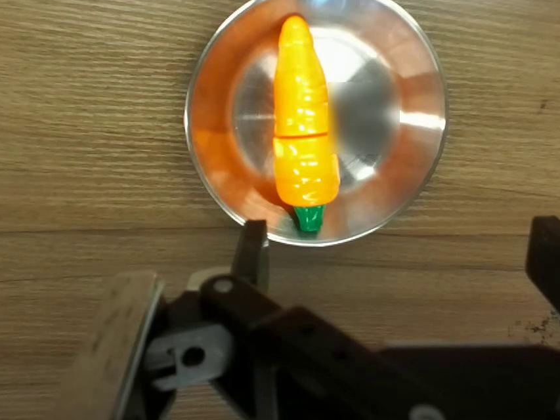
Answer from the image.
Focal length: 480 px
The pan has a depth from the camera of 28 centimeters.
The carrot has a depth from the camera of 24 centimeters.
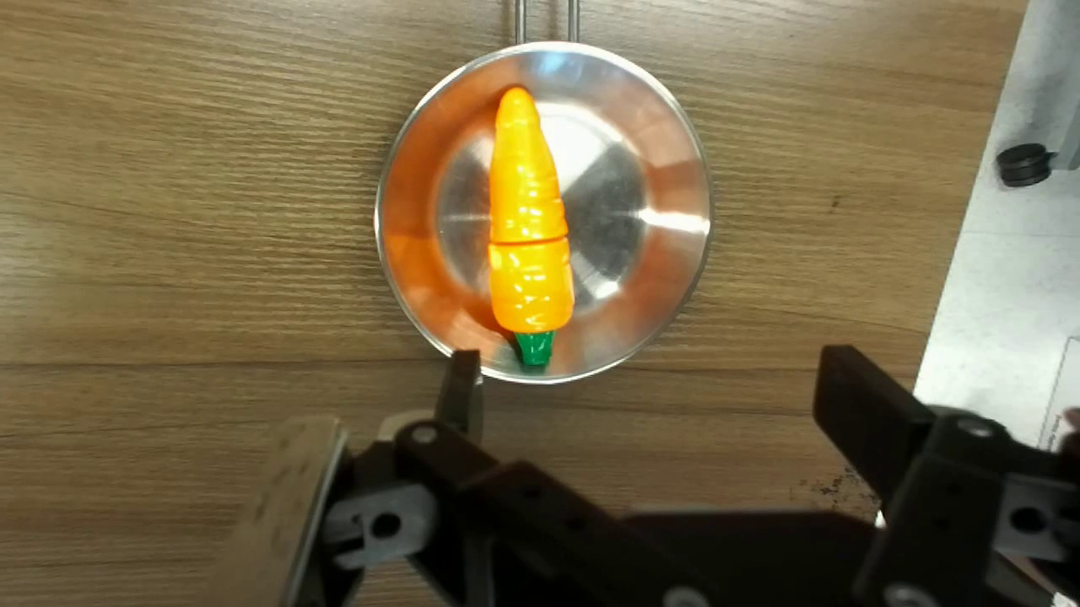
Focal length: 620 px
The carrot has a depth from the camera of 24 centimeters.
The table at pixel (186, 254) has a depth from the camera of 26 centimeters.
